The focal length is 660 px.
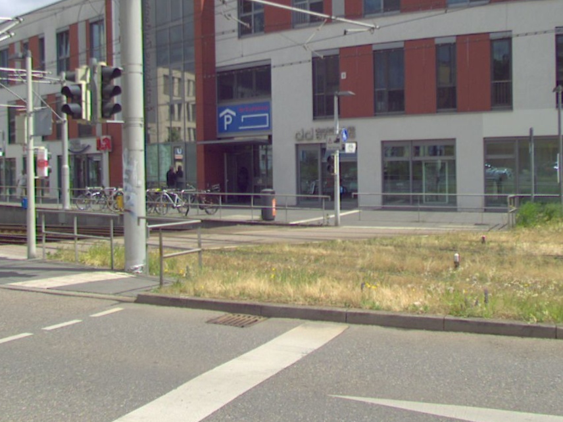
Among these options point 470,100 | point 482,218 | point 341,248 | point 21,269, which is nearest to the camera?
point 21,269

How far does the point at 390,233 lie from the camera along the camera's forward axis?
59.8 ft

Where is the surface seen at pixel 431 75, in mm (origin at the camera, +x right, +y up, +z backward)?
(5898, 5221, -25741)

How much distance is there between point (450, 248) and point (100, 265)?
23.3ft

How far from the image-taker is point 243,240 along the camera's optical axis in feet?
54.7

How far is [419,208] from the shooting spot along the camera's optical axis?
70.8ft

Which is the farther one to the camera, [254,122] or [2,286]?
[254,122]

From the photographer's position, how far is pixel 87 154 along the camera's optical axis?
128 ft

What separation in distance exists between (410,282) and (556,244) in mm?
6149

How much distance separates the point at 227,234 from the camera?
19.0 meters

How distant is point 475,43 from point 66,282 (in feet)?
65.6

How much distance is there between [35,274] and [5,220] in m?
23.3

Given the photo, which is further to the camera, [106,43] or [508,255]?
[106,43]

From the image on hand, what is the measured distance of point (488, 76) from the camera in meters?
24.9

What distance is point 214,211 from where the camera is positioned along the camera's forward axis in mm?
28194

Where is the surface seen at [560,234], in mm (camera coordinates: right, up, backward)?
(6648, -540, -15873)

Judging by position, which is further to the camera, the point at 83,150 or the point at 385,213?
the point at 83,150

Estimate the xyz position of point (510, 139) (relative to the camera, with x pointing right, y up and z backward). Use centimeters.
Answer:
(865, 266, -2491)

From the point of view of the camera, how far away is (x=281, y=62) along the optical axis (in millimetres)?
28986

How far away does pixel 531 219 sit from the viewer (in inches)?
714

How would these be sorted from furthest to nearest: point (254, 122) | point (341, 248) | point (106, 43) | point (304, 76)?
point (106, 43), point (254, 122), point (304, 76), point (341, 248)

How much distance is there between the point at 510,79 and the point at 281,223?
1058cm

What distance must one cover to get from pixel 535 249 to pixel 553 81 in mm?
13000
